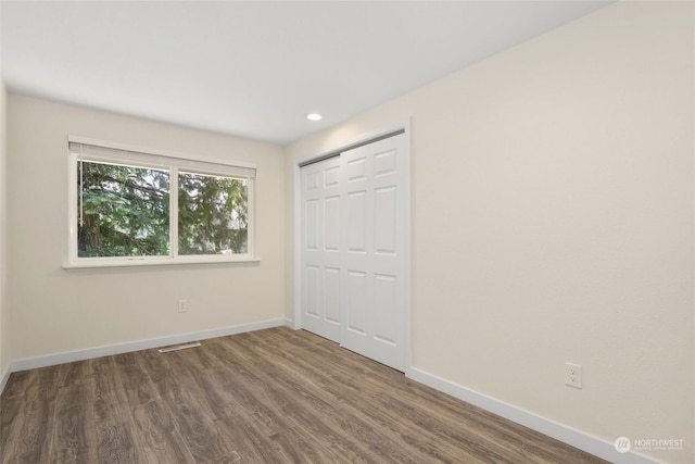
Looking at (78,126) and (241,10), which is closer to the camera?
(241,10)

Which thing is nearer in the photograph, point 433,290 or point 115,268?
point 433,290

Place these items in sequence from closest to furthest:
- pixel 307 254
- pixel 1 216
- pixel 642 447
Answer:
pixel 642 447 → pixel 1 216 → pixel 307 254

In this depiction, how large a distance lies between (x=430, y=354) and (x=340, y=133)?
2.33 meters

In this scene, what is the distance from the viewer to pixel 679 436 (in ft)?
5.04

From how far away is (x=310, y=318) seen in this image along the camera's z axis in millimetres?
4039

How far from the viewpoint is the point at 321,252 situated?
3.83 metres

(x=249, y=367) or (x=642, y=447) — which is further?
(x=249, y=367)

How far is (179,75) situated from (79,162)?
4.98 feet

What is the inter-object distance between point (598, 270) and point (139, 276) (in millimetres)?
3810

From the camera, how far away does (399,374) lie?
282 cm

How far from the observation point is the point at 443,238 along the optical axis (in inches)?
99.3

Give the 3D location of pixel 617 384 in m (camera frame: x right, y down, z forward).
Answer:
(1.38, 0.78, 1.71)

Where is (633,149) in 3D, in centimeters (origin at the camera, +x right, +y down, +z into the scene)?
(143, -41, 167)

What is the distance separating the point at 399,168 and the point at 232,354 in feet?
7.81

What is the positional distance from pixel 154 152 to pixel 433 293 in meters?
3.09

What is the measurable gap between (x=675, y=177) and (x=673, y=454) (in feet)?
4.22

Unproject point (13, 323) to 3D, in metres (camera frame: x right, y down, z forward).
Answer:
(-2.80, 0.77, 2.80)

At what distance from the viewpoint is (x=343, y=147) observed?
11.4 feet

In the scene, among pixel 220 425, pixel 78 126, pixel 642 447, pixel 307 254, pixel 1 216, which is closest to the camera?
pixel 642 447

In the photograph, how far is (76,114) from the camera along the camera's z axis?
10.1ft

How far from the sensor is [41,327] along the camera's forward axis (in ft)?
9.57

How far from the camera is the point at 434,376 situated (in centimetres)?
256
